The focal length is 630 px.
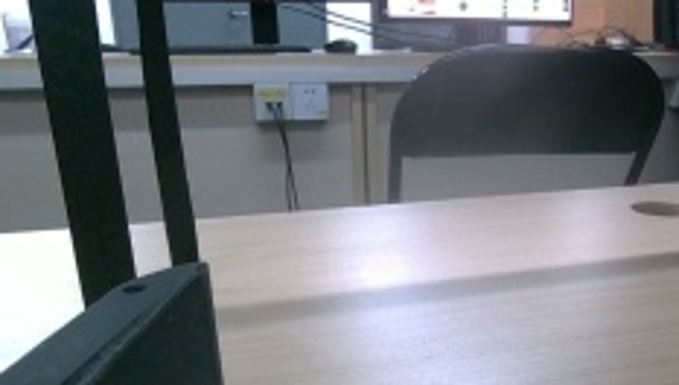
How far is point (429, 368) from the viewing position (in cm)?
26.9

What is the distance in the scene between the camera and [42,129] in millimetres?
1470

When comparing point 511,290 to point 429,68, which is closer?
point 511,290

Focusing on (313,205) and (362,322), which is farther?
(313,205)

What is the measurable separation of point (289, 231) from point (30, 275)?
16.5 cm

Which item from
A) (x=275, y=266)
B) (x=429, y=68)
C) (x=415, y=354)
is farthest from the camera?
(x=429, y=68)

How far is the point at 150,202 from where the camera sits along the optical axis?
5.036 ft

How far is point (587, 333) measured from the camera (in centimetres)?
28.8

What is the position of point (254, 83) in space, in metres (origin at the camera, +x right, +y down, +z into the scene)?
(-0.184, -0.244, 1.512)

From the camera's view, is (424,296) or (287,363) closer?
(287,363)

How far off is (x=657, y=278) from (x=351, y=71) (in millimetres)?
1252

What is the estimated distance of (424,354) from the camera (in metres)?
0.282

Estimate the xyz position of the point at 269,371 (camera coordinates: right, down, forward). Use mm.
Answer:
(-30, 78, 277)

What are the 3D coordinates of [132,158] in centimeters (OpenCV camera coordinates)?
(-45.0, -7.0, 151.2)

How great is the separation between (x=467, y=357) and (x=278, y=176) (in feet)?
4.299

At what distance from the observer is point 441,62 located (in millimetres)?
899

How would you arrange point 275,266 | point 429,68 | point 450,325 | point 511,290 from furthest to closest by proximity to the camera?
point 429,68 → point 275,266 → point 511,290 → point 450,325

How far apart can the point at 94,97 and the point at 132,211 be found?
1437 millimetres

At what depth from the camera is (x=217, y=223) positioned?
1.687ft

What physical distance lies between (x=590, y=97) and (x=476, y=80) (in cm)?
18.9

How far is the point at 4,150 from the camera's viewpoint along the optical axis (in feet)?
4.811

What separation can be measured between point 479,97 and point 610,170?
2.958 feet

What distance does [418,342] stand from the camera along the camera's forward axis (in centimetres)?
29.5
